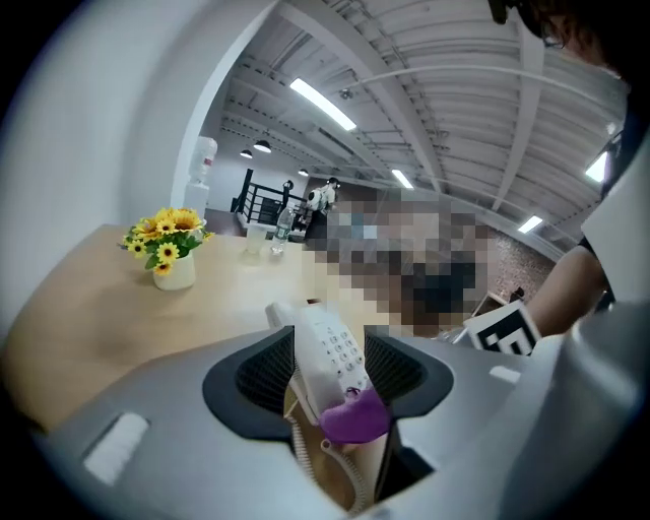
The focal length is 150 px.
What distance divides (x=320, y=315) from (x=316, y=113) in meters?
3.82

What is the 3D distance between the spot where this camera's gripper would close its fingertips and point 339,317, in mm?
232

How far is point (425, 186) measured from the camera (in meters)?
3.87

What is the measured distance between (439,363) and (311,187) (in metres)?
5.63

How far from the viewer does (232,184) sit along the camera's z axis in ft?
14.79

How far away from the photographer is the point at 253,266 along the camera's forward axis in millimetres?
498

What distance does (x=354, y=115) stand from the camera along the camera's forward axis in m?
2.39

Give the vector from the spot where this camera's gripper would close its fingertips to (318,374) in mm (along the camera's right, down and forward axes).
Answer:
(-20, 115, 76)

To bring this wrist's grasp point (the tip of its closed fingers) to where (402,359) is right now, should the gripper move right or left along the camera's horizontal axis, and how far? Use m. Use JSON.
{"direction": "right", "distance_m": 0.025}

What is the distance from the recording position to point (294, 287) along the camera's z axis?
47.8 cm

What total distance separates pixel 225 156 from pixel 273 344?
6140mm

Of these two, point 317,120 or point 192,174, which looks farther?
point 317,120

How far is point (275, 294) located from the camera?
1.361 feet

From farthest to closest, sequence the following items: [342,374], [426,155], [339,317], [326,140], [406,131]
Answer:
[326,140]
[426,155]
[406,131]
[339,317]
[342,374]

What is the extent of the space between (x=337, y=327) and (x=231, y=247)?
0.51 m

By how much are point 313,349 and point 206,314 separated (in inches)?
9.03

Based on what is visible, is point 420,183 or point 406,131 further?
point 420,183

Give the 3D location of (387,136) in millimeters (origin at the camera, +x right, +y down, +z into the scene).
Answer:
(1318, -2600, 2706)

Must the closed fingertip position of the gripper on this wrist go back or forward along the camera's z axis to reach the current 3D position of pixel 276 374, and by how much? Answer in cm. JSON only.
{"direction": "back", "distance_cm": 4.1}

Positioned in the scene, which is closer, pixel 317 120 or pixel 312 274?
pixel 312 274

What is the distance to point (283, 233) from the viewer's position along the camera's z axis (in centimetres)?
65.0

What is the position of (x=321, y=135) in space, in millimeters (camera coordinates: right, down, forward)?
(-142, -3275, 3534)

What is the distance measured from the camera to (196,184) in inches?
45.59

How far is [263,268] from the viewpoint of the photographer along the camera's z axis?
508mm

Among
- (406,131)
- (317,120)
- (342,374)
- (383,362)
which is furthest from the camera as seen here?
(317,120)

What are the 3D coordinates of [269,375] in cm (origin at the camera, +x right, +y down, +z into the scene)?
(-2.9, 6.0, 6.3)

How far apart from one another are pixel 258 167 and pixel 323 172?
2298mm
